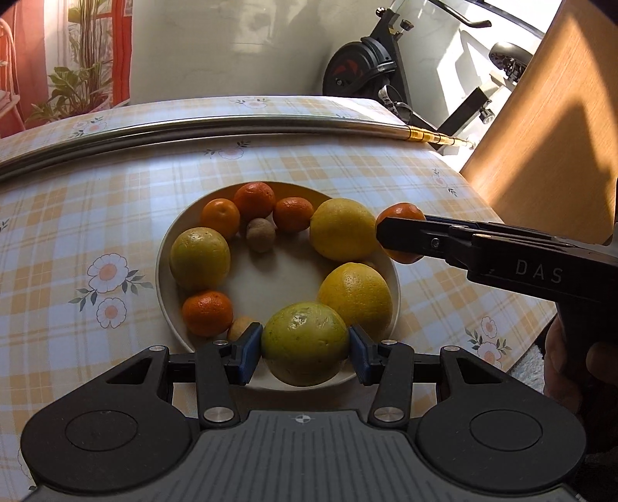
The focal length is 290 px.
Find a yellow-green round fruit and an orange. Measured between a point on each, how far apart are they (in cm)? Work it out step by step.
Yellow-green round fruit: at (305, 342), depth ≈ 11.8 cm
Orange: at (219, 215), depth ≈ 21.5 cm
Difference in the image plane ≈ 9.5 cm
Depth difference = 21.5 − 11.8 = 9.7 cm
Total distance = √(difference in the image plane² + depth difference²) = √(9.5² + 9.7²) = 13.6 cm
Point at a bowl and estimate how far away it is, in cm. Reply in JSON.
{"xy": [260, 285], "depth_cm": 22.2}
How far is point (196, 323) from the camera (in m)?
0.169
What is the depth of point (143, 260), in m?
0.209
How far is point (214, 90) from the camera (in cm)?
120.8
